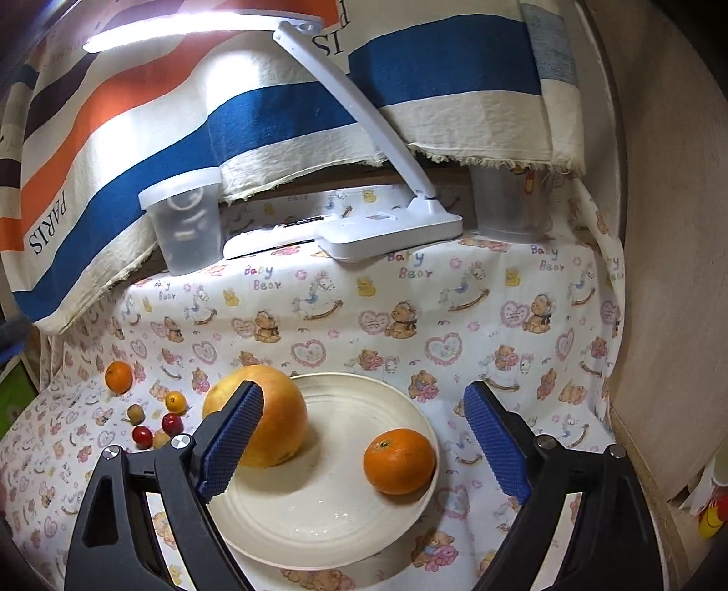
> Camera distance of the orange at pixel x=399, y=462? I need it in cm. Use a full sentence.
Along the camera's viewing axis, the orange at pixel x=399, y=462 is 15.6 centimeters out.
> Tell me how far it is between the cream plate at pixel x=328, y=523 and the white desk lamp at pixel x=387, y=232. I need it in cm. Use a full sentence.
The Euclidean distance from the cream plate at pixel x=328, y=523 to the white desk lamp at pixel x=387, y=232 measures 22.1 centimeters.
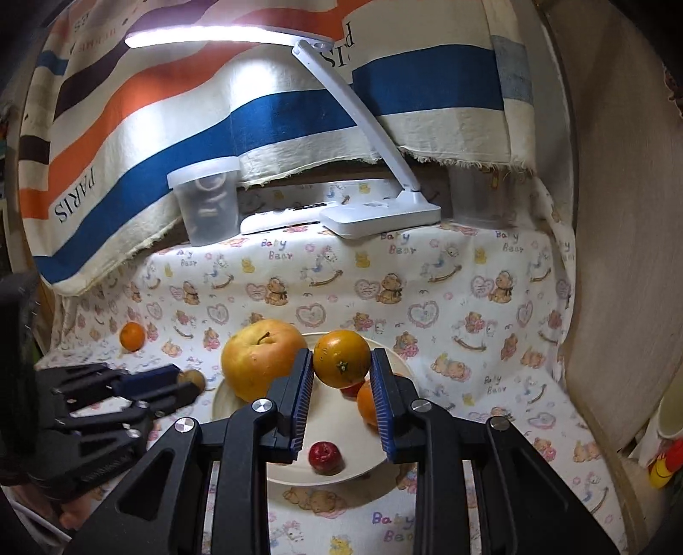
> Camera distance of the frosted plastic tub at pixel x=209, y=201? I need it in cm. Use a full sentence.
Along the camera's viewing axis, the frosted plastic tub at pixel x=209, y=201 is 27.9 centimeters out.
> Tell me how far it is between the white desk lamp at pixel x=380, y=214 and the frosted plastic tub at pixel x=209, y=201. I need it in cm. Use a full sentence.
The Euclidean distance from the white desk lamp at pixel x=380, y=214 to the frosted plastic tub at pixel x=209, y=201 measures 20.4 centimeters.
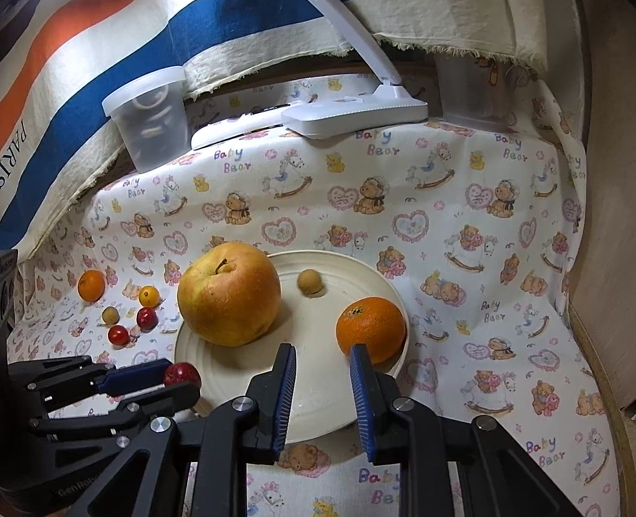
> Camera distance of pixel x=405, y=312? I need it in cm. Use a full sentence.
Along the camera's viewing axis, pixel x=405, y=312 is 19.1 centimeters out.
> Tell me how far it is between pixel x=356, y=361 and the red fruit at pixel x=183, y=375. I need it in cm. Use a full sentence.
The Euclidean distance from pixel x=356, y=361 to the red fruit at pixel x=183, y=375 measures 11.5 centimeters.
